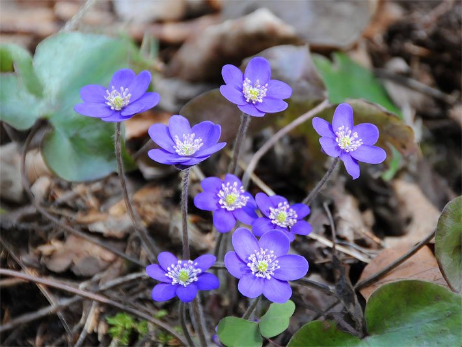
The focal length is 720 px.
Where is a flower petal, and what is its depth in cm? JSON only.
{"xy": [166, 157], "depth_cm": 21.9}
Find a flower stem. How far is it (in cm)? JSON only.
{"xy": [128, 204], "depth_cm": 24.9}
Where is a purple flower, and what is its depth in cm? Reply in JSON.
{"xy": [118, 97], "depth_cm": 23.2}
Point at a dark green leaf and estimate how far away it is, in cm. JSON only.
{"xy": [276, 318], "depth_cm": 22.6}
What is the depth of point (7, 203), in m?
0.31
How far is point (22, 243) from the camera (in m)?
0.29
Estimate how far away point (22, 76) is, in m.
0.29
